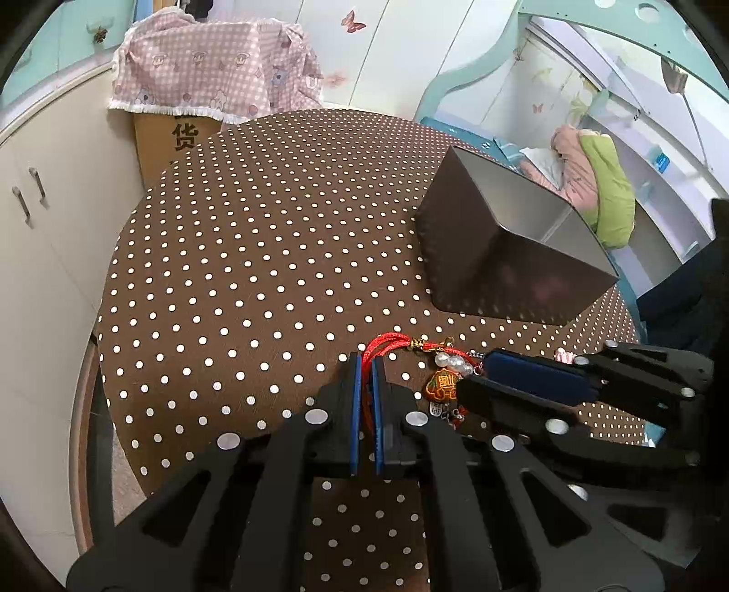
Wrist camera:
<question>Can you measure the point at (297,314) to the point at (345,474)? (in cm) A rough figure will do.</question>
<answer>roughly 9cm</answer>
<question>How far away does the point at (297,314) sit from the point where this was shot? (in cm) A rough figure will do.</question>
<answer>roughly 14cm</answer>
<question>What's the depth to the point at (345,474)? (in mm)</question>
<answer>roughly 67mm</answer>
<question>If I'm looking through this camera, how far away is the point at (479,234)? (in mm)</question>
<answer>roughly 128mm</answer>
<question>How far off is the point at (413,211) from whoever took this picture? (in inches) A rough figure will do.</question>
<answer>roughly 9in</answer>
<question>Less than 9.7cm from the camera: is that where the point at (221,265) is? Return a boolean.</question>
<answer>false</answer>
